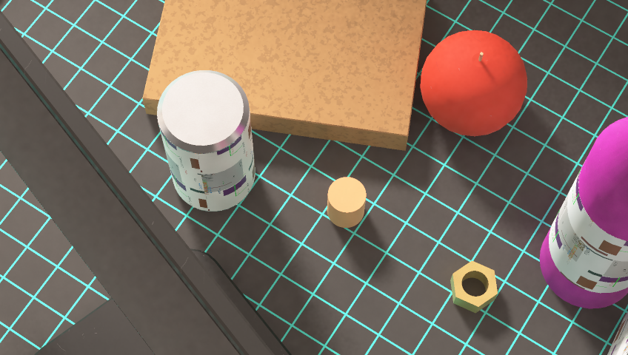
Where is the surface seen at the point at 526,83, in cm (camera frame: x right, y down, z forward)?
(16.6, -7.3, 97.8)

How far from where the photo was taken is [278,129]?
1.01 meters

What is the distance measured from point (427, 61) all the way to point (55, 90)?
21.67 inches

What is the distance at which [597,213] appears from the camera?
0.82m

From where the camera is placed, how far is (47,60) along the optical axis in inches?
41.03

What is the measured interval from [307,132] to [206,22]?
12.3cm

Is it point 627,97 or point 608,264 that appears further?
point 627,97

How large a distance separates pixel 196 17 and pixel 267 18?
0.191 feet

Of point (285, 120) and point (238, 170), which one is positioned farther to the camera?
point (285, 120)

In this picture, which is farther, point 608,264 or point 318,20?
point 318,20

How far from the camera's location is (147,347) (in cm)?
93.7

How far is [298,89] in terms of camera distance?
3.283ft

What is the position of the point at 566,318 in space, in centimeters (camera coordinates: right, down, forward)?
(19.4, 10.8, 95.9)

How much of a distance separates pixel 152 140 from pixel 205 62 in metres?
0.08

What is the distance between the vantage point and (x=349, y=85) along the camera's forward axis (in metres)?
1.00

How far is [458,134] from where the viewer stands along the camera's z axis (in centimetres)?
101.8

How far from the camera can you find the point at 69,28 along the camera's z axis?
105.4 centimetres
